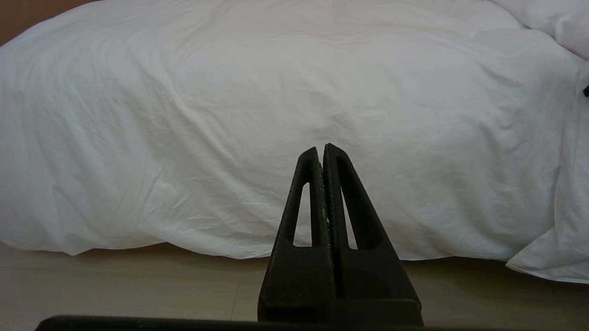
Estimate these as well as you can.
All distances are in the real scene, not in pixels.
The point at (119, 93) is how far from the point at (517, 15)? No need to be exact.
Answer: 88 centimeters.
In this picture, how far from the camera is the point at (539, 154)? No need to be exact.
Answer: 50 centimeters.
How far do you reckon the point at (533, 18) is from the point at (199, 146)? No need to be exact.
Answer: 76 centimeters.
